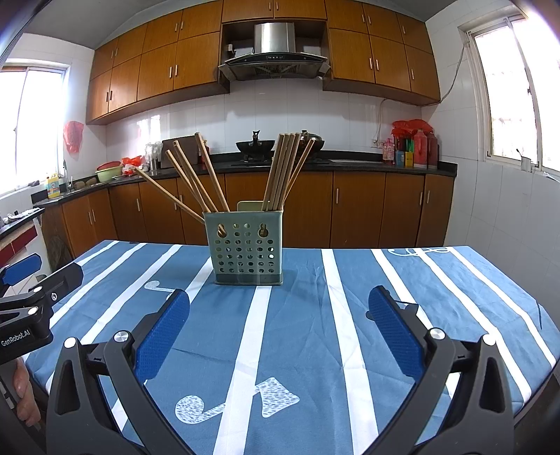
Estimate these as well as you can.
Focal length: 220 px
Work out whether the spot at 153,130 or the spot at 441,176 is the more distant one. I'd go with the spot at 153,130.
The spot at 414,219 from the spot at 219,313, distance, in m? It's about 1.74 meters.
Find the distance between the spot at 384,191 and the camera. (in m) About 1.48 meters from the camera.
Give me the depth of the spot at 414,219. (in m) Roughly 1.54 meters from the viewpoint.
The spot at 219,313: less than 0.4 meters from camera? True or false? true
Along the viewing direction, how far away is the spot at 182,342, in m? It's roughly 0.25 meters from the lens.
